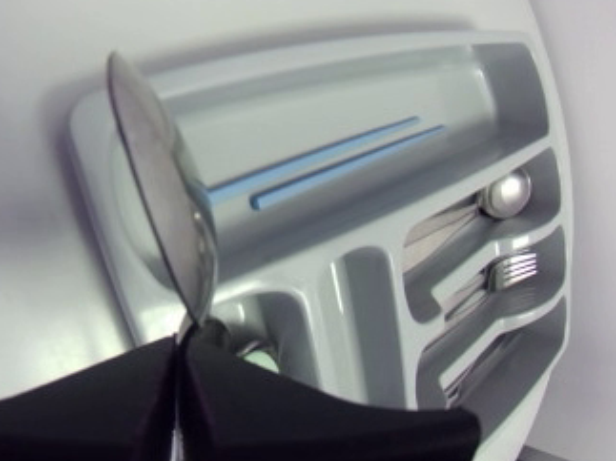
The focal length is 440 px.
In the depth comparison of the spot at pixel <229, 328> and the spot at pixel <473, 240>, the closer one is the spot at pixel <229, 328>.
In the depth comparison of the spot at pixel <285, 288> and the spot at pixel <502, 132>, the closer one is the spot at pixel <285, 288>.
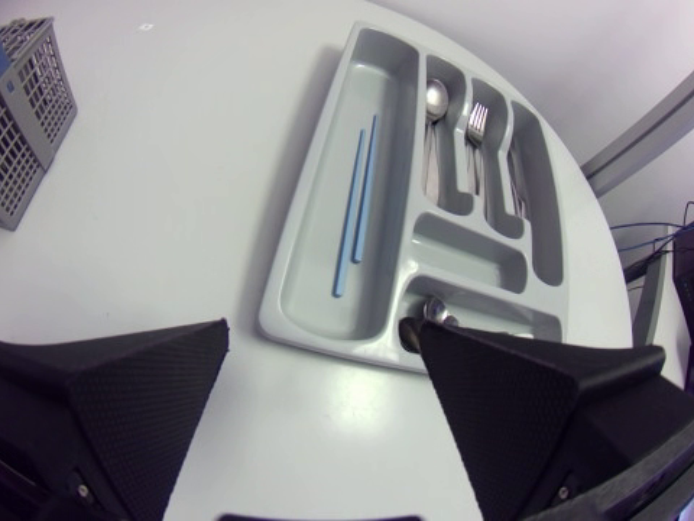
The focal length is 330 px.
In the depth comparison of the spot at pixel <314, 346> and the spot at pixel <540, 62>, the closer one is the spot at pixel <314, 346>.
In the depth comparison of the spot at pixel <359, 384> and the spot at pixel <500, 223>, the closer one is the spot at pixel <359, 384>.
